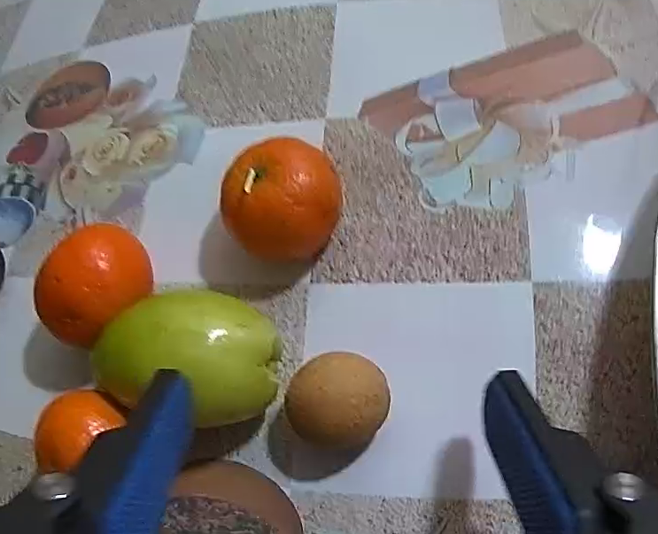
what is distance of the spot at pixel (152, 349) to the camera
From where the picture was taken, the spot at pixel (152, 349) is about 13 centimetres away.
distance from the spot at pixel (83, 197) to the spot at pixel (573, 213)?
A straight line from the spot at pixel (83, 197) to the spot at pixel (573, 213) would be 18 centimetres long.
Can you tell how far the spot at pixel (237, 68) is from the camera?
The estimated depth of the spot at pixel (237, 68) from the camera is 21 centimetres.
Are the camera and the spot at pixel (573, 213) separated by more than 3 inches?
Yes
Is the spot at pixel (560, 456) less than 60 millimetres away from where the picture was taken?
No
